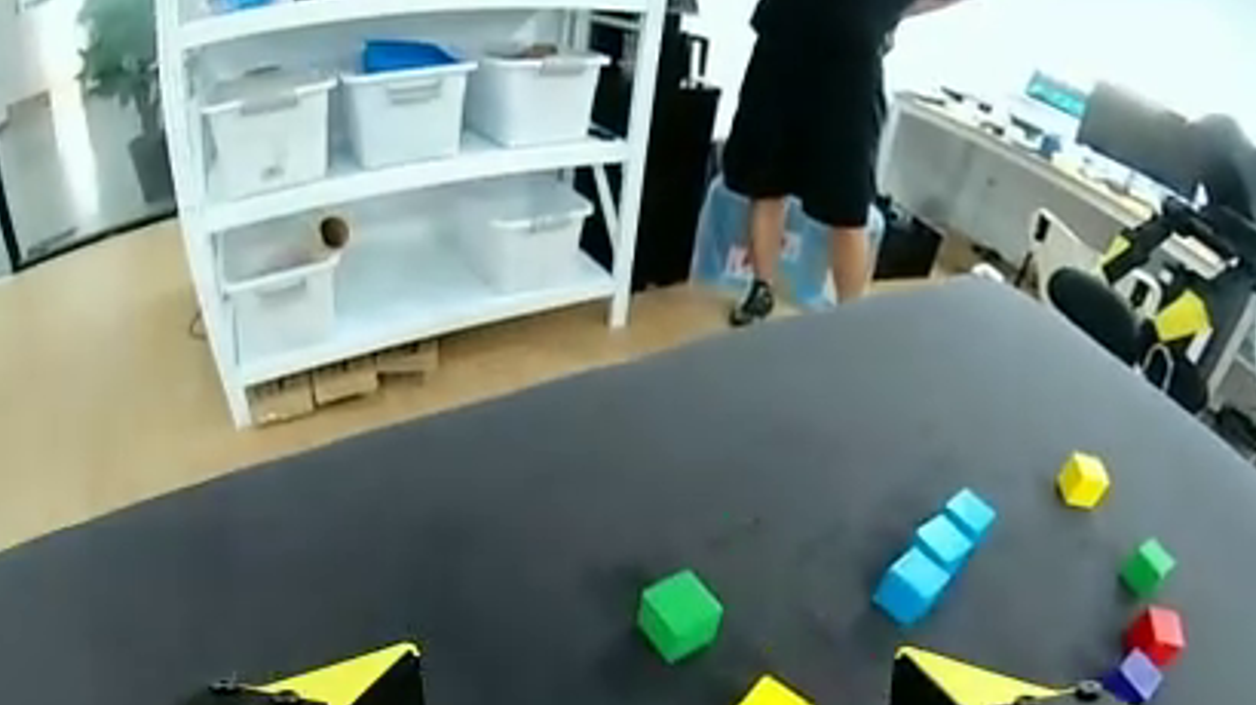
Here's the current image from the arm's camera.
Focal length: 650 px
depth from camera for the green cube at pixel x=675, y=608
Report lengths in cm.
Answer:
30.7
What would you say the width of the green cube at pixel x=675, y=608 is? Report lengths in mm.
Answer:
38
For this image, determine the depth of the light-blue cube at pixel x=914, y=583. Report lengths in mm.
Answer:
332
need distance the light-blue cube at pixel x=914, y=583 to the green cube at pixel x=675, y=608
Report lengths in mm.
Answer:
137
